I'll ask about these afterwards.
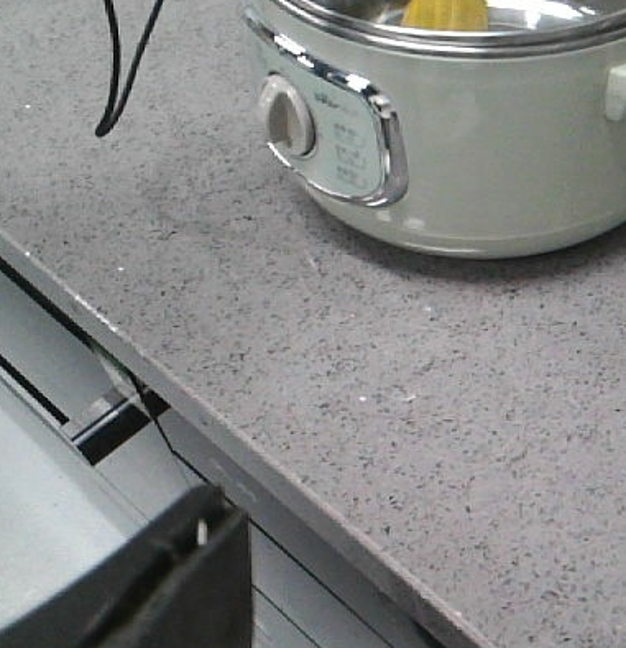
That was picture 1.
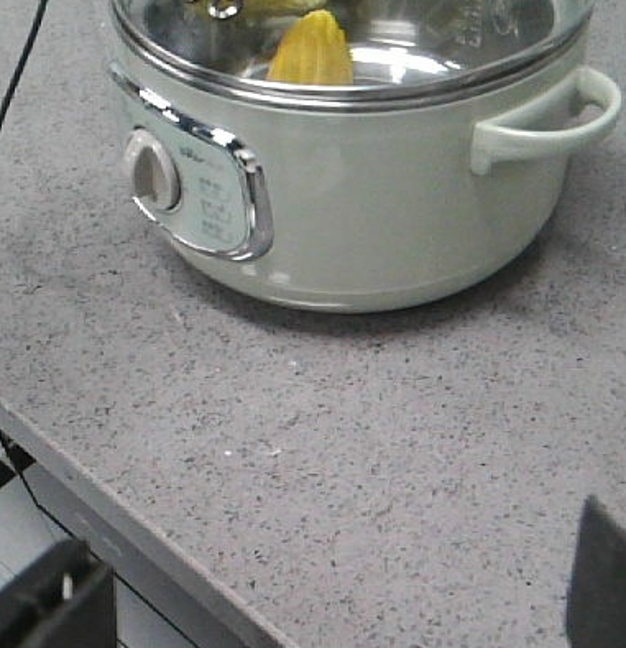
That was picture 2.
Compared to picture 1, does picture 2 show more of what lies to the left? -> no
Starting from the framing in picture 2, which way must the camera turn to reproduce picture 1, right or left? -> left
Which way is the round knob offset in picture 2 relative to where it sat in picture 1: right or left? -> left
